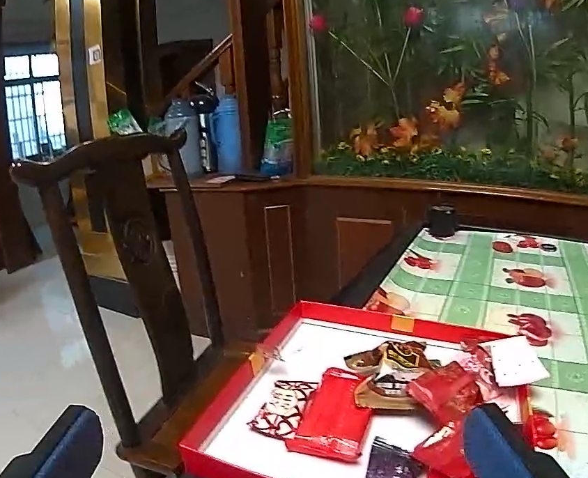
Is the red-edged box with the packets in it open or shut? Open
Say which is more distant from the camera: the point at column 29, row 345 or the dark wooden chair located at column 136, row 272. It's the point at column 29, row 345.
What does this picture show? It shows a room with a dark wooden chair beside a table with a green and white fruit-patterned cover, a red-edged box of wrapped packets, and a glass panel with flowers and leaves behind.
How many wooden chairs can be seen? There is one wooden chair.
